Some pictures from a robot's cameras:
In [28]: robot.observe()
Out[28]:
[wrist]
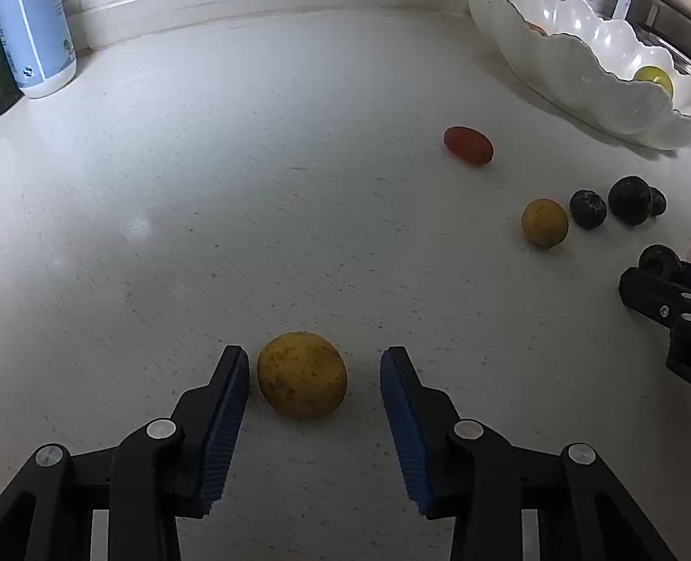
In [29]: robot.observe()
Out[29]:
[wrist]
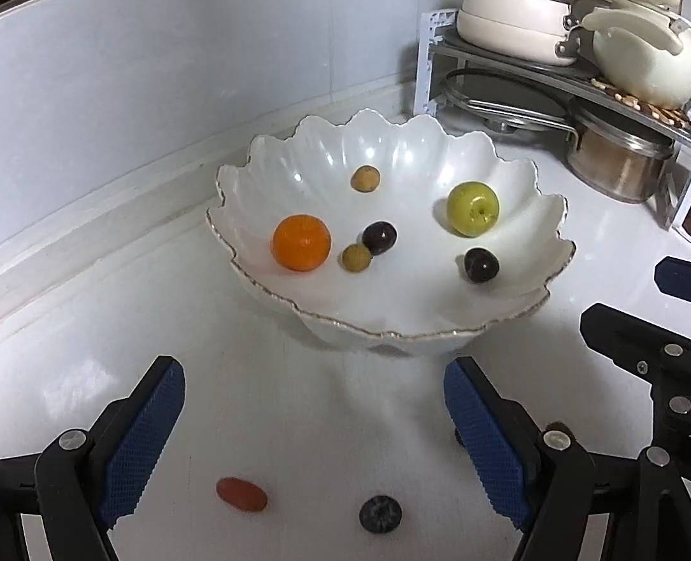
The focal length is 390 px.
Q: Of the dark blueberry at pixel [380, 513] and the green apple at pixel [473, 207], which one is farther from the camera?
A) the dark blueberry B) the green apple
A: B
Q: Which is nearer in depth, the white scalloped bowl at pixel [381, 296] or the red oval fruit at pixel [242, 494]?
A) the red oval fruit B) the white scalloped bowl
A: A
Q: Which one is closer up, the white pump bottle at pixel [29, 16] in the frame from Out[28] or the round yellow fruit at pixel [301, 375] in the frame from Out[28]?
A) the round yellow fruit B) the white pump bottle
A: A
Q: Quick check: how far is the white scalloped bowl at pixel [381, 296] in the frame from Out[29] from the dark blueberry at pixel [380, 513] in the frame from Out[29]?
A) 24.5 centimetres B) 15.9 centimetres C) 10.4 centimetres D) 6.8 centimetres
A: B
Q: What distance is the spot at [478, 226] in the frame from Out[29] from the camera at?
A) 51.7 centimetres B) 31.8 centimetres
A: B
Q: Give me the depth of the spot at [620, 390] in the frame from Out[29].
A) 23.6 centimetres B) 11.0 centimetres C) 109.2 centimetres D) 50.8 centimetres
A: A
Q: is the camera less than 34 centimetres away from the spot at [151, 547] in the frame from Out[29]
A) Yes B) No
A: A
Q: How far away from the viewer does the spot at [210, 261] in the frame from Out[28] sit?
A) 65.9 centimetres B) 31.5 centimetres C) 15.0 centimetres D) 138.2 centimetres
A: C
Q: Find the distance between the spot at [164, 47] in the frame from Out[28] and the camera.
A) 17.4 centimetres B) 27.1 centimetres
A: B
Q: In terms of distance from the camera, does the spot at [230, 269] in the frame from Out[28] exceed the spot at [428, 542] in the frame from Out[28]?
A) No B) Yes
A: B
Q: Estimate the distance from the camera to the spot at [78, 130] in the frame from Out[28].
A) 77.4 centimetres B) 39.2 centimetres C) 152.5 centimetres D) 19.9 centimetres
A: D
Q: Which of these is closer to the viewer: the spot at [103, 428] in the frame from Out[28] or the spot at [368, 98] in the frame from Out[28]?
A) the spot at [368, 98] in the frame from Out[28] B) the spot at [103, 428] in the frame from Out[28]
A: B
